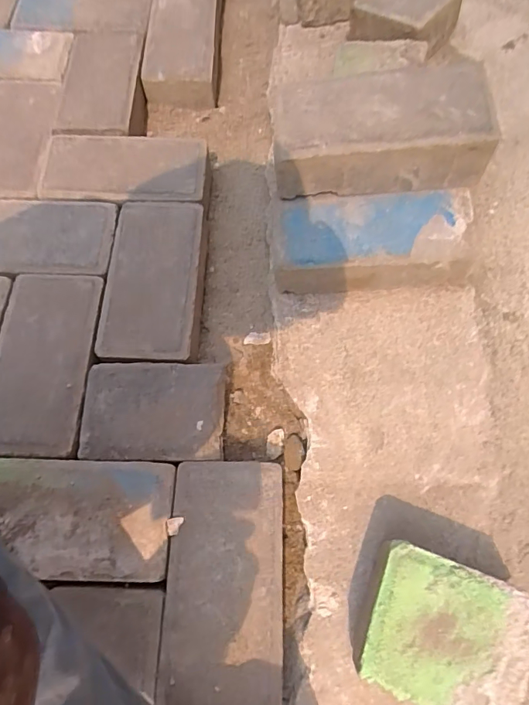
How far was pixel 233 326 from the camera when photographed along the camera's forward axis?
0.55m

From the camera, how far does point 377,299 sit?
50.6cm

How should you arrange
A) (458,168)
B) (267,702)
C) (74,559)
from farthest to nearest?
(458,168) > (74,559) > (267,702)

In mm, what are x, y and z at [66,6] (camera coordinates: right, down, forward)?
(-316, -554, 702)

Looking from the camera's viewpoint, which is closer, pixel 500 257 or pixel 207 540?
pixel 207 540

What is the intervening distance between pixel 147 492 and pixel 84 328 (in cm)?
19.3

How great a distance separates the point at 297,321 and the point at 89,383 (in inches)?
9.36

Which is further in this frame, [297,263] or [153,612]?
[297,263]

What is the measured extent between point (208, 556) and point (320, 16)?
85.8 cm

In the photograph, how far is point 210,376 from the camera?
0.47 metres

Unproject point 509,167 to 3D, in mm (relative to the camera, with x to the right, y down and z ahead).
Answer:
(314, -237, 563)

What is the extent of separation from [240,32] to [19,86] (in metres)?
0.43

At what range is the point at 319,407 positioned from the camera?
1.524 feet

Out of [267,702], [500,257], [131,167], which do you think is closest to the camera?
[267,702]

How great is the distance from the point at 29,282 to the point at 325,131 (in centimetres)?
37.2

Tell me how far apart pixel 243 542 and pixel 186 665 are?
4.14 inches

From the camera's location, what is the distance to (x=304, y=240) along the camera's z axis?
0.47 m

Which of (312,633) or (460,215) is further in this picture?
(460,215)

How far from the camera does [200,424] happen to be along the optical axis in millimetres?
449

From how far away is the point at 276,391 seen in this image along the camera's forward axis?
0.52 metres

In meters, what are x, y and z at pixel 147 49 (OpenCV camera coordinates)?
(-0.184, -0.475, 0.688)

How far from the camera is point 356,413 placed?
1.507 feet

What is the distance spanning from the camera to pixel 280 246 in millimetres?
477
